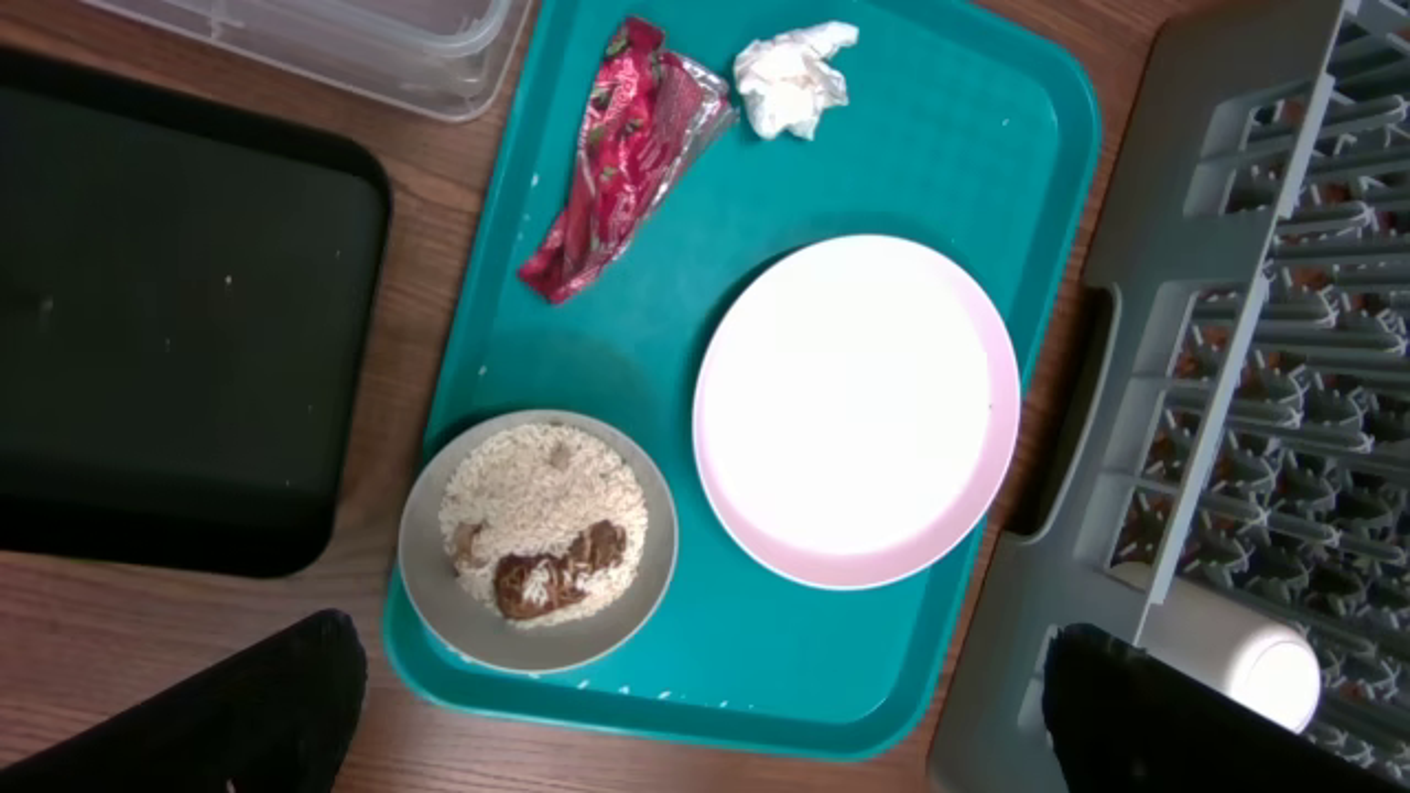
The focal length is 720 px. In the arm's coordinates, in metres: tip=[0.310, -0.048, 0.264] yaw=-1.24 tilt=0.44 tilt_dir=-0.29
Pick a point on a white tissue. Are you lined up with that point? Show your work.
White tissue: pixel (789, 87)
Going straight down, the gripper lands at: (565, 414)
Offset right in the picture ≈ 0.105 m
Offset up in the picture ≈ 0.154 m
Picture right, in the arm's axes = (cos(yaw), sin(yaw)) = (cos(-1.24), sin(-1.24)) = (0.325, -0.946)
Picture up, in the arm's axes = (-sin(yaw), cos(yaw)) = (0.946, 0.325)
Move = offset right × picture right + offset up × picture up = 0.105 × (0.325, -0.946) + 0.154 × (0.946, 0.325) = (0.180, -0.049) m
New position = tip + move = (0.310, -0.048) + (0.180, -0.049) = (0.490, -0.097) m
Distance to move = √(0.180² + (-0.049)²) = 0.187 m
Lined up (within 0.02 m)? 0.187 ≥ 0.02, so no
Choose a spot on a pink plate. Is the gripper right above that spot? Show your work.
Pink plate: pixel (860, 371)
Going straight down, the gripper lands at: (565, 414)
Offset right in the picture ≈ 0.157 m
Offset up in the picture ≈ 0.018 m
Picture right, in the arm's axes = (cos(yaw), sin(yaw)) = (cos(-1.24), sin(-1.24)) = (0.325, -0.946)
Picture up, in the arm's axes = (-sin(yaw), cos(yaw)) = (0.946, 0.325)
Move = offset right × picture right + offset up × picture up = 0.157 × (0.325, -0.946) + 0.018 × (0.946, 0.325) = (0.068, -0.143) m
New position = tip + move = (0.310, -0.048) + (0.068, -0.143) = (0.378, -0.191) m
Distance to move = √(0.068² + (-0.143)²) = 0.158 m
Lined up (within 0.02 m)? 0.158 ≥ 0.02, so no
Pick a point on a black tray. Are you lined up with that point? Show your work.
Black tray: pixel (192, 212)
Going straight down, the gripper lands at: (565, 414)
Offset right in the picture ≈ -0.157 m
Offset up in the picture ≈ 0.089 m
Picture right, in the arm's axes = (cos(yaw), sin(yaw)) = (cos(-1.24), sin(-1.24)) = (0.325, -0.946)
Picture up, in the arm's axes = (-sin(yaw), cos(yaw)) = (0.946, 0.325)
Move = offset right × picture right + offset up × picture up = -0.157 × (0.325, -0.946) + 0.089 × (0.946, 0.325) = (0.033, 0.177) m
New position = tip + move = (0.310, -0.048) + (0.033, 0.177) = (0.343, 0.129) m
Distance to move = √(0.033² + 0.177²) = 0.180 m
Lined up (within 0.02 m)? 0.180 ≥ 0.02, so no
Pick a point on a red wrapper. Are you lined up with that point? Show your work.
Red wrapper: pixel (657, 113)
Going straight down, the gripper lands at: (565, 414)
Offset right in the picture ≈ 0.043 m
Offset up in the picture ≈ 0.140 m
Picture right, in the arm's axes = (cos(yaw), sin(yaw)) = (cos(-1.24), sin(-1.24)) = (0.325, -0.946)
Picture up, in the arm's axes = (-sin(yaw), cos(yaw)) = (0.946, 0.325)
Move = offset right × picture right + offset up × picture up = 0.043 × (0.325, -0.946) + 0.140 × (0.946, 0.325) = (0.146, 0.005) m
New position = tip + move = (0.310, -0.048) + (0.146, 0.005) = (0.456, -0.043) m
Distance to move = √(0.146² + 0.005²) = 0.146 m
Lined up (within 0.02 m)? 0.146 ≥ 0.02, so no
